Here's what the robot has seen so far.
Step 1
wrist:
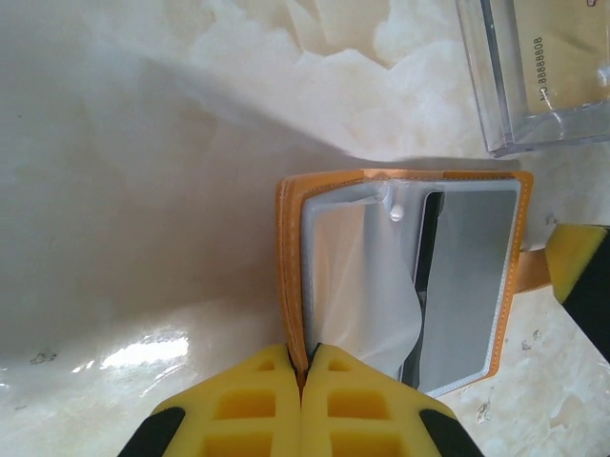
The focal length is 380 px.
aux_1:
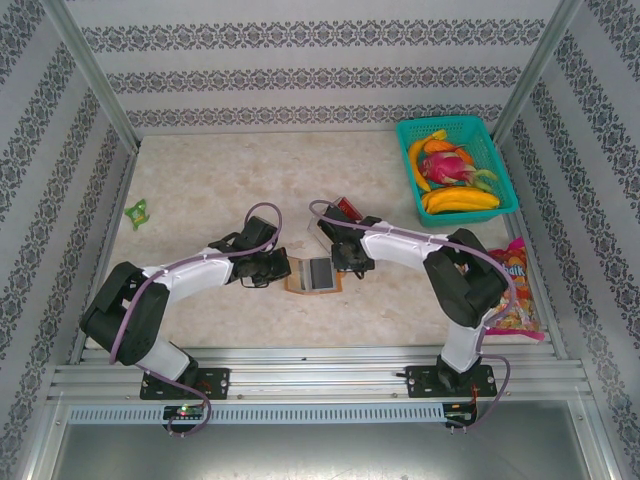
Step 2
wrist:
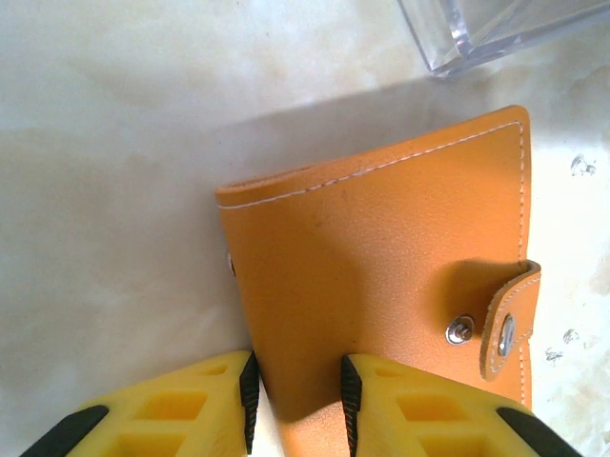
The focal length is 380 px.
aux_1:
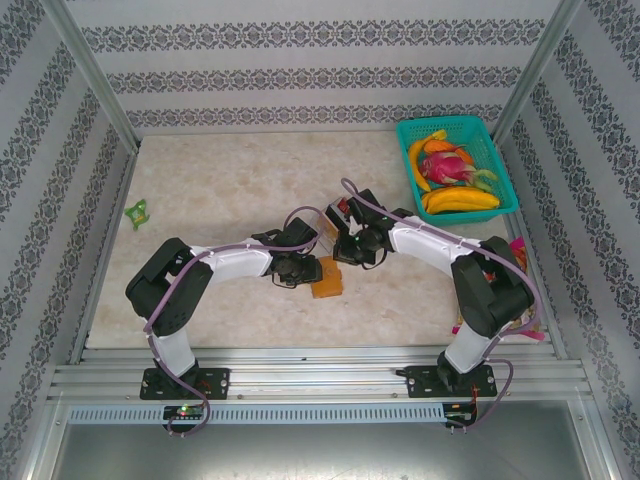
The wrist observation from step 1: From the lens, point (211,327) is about 116 mm away.
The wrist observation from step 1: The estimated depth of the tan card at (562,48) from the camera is 141 mm.
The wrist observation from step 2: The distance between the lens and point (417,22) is 87 mm.
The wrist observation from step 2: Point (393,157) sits 76 mm from the camera.
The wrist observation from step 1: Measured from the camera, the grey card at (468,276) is 154 mm away.
